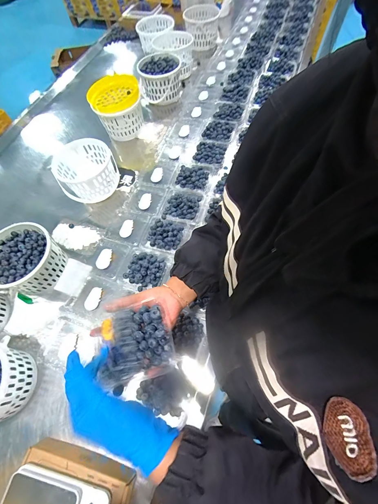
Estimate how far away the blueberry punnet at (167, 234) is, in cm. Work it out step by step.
Edges: (149, 230), (182, 239)
Real size ≈ 9.9 cm
Size in pixels = √((182 - 149)² + (239 - 230)²) = 34 px
Focal length ≈ 230 px
Depth = focal length × real size / size in pixels = 230 × 9.9 / 34 = 67.0 cm
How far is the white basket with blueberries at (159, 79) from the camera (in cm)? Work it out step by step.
Edges: (159, 52), (159, 105)
Real size ≈ 22.1 cm
Size in pixels = 105 - 52 = 53 px
Depth = focal length × real size / size in pixels = 230 × 22.1 / 53 = 95.9 cm
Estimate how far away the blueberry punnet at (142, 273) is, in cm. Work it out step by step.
Edges: (123, 273), (165, 273)
Real size ≈ 11.5 cm
Size in pixels = 165 - 123 = 42 px
Depth = focal length × real size / size in pixels = 230 × 11.5 / 42 = 63.0 cm
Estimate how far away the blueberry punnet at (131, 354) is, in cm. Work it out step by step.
Edges: (88, 366), (171, 332)
Real size ≈ 13.1 cm
Size in pixels = √((171 - 88)² + (366 - 332)²) = 90 px
Depth = focal length × real size / size in pixels = 230 × 13.1 / 90 = 33.5 cm
